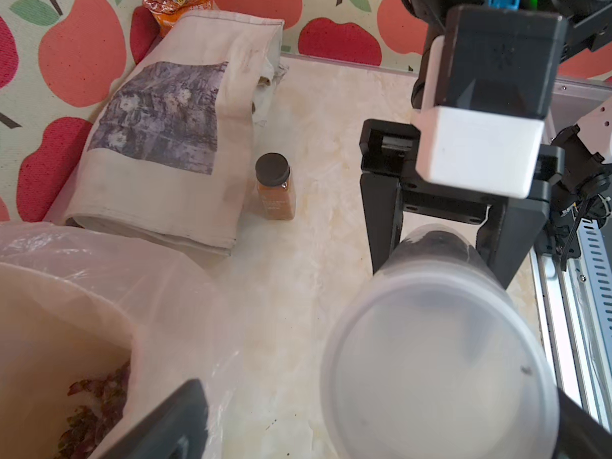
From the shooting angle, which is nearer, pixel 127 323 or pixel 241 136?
pixel 127 323

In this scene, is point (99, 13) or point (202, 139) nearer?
point (202, 139)

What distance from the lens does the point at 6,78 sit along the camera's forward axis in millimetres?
509

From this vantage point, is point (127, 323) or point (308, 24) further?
point (308, 24)

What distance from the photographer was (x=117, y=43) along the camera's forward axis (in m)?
0.664

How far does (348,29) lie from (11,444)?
0.729 metres

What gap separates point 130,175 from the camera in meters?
0.494

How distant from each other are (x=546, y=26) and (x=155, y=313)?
226 millimetres

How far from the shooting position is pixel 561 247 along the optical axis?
461 mm

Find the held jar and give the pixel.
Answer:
[436, 376]

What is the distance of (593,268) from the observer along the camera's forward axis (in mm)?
458

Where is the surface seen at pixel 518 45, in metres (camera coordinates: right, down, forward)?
(0.054, -0.045, 0.075)

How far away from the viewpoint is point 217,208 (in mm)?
496

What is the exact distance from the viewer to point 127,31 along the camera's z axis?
0.680 metres

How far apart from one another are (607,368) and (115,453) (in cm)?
56.7

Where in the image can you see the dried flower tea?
[438, 242]

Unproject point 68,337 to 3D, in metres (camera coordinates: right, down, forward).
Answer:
(-0.206, 0.088, 0.358)

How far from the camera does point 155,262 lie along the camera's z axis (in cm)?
25.5

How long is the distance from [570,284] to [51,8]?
854mm
